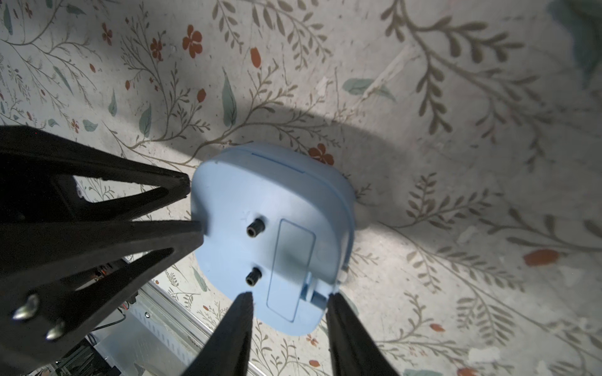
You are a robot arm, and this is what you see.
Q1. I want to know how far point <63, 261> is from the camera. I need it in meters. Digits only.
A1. 0.073

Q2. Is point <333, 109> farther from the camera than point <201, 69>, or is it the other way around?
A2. point <201, 69>

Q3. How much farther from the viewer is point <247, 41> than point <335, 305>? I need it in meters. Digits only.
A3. 0.033

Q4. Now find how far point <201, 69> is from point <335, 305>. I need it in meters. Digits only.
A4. 0.146

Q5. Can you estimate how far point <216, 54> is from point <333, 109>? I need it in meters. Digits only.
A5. 0.080

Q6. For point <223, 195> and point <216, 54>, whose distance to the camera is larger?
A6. point <216, 54>

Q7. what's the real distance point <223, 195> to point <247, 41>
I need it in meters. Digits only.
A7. 0.080

